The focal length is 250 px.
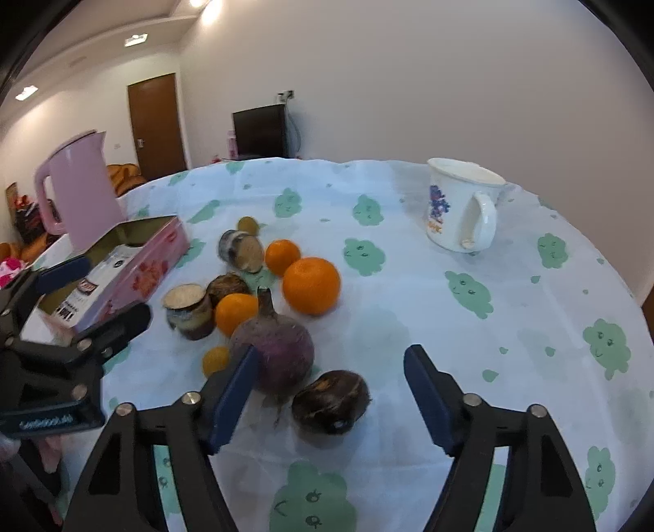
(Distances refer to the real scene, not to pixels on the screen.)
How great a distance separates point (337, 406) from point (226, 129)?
2.94 metres

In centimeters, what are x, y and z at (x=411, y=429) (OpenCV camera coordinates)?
(4.8, 8.7, 12.5)

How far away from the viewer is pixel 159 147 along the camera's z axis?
294.1 cm

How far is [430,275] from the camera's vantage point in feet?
0.78

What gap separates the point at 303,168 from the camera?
0.38 m

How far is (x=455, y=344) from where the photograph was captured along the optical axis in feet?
0.56

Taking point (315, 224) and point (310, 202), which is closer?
point (315, 224)

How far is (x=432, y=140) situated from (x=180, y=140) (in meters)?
4.03

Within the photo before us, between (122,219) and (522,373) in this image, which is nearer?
(522,373)

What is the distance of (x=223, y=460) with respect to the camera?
0.11 meters

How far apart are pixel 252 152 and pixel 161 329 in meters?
2.09

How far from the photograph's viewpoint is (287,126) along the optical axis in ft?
5.08

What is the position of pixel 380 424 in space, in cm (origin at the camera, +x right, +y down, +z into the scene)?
(3.0, 8.4, 13.0)

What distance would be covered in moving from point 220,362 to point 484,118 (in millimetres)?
1256

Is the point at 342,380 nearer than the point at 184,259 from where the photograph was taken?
Yes

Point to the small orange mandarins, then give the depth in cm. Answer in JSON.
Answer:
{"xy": [281, 255], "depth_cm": 22.5}

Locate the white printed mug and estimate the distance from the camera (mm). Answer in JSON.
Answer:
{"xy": [460, 206], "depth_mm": 236}

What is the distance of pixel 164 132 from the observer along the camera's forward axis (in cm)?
287.2

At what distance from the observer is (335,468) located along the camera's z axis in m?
0.11

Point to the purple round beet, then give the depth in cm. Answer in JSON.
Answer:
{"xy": [276, 353], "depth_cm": 12.5}
